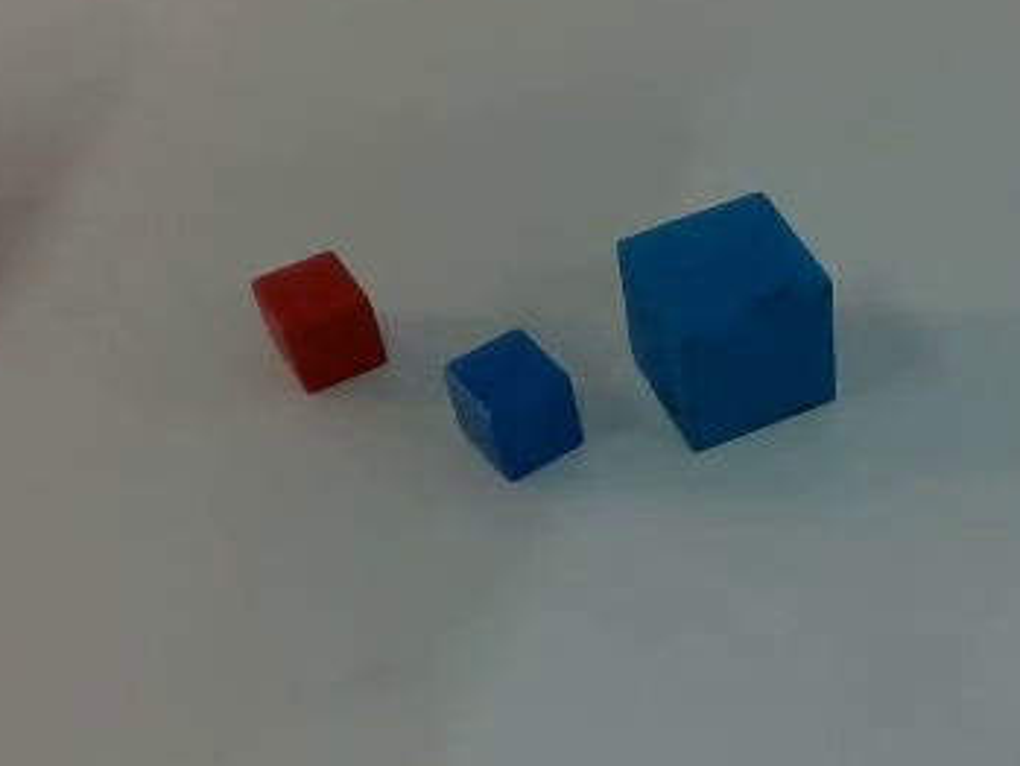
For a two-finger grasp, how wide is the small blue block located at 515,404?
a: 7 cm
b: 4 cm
b

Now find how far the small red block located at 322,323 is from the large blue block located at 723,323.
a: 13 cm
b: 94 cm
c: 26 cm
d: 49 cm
a

